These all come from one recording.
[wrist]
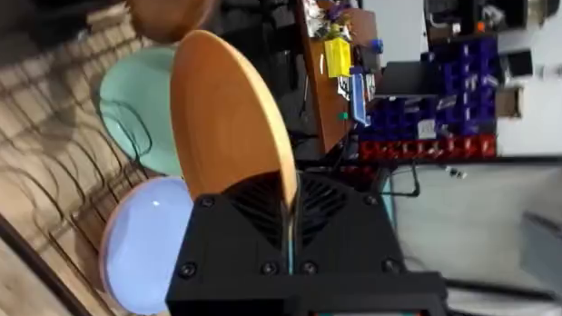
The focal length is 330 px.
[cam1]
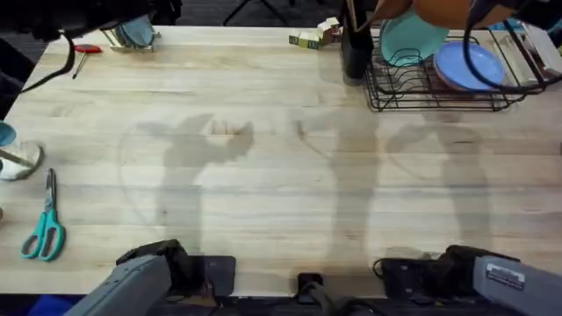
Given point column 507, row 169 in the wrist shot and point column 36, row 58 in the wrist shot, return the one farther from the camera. point column 507, row 169 in the wrist shot
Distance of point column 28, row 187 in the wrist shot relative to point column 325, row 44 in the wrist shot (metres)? 1.40 metres
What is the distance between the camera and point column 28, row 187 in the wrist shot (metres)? 0.36 metres
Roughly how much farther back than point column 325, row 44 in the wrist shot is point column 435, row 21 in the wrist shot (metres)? 1.81 metres
